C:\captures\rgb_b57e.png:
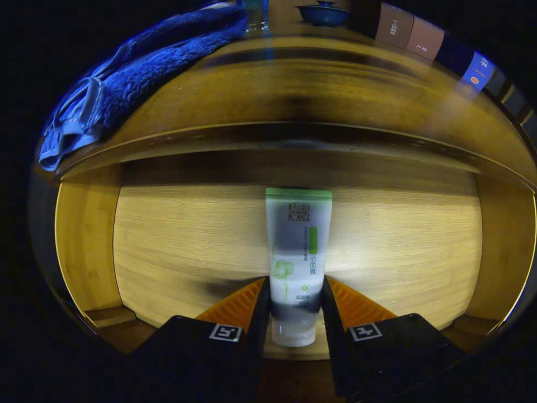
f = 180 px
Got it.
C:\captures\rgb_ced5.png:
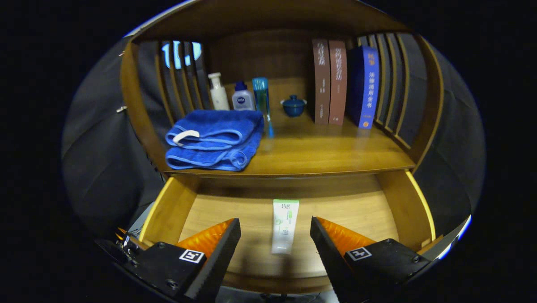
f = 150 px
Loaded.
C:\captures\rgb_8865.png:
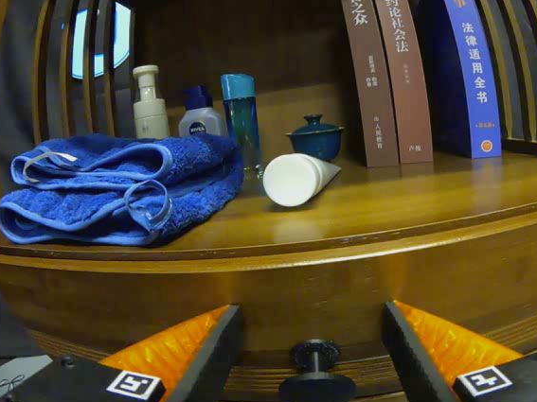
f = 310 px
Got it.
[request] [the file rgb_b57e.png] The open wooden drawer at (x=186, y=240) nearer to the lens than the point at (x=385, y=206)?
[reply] no
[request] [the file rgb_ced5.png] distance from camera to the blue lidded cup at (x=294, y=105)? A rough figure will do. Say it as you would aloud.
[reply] thirty-seven centimetres
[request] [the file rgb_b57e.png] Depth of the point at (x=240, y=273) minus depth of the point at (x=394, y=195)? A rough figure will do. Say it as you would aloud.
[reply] two centimetres
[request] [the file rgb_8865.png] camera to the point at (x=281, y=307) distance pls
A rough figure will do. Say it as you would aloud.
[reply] fourteen centimetres
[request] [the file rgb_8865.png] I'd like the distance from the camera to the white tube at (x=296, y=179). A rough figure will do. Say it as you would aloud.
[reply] twenty-one centimetres
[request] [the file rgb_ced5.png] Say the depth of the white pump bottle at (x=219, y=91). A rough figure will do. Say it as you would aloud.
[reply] thirty-six centimetres
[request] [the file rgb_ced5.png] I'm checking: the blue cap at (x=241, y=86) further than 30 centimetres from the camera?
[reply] yes
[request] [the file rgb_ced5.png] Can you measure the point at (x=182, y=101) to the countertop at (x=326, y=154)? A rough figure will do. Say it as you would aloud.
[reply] thirty-seven centimetres
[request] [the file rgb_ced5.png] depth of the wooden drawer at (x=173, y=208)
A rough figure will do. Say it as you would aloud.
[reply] twenty-three centimetres
